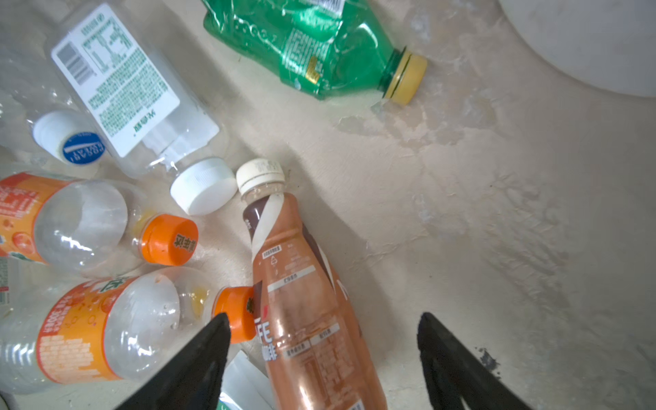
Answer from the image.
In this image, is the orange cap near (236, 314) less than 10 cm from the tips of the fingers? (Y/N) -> Y
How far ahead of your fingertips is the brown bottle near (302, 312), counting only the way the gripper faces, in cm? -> Close to 2.2 cm.
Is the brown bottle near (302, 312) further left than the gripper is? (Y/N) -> Y
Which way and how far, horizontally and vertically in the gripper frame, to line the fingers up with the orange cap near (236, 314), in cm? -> Shift 5.0 cm to the left and 2.9 cm down.
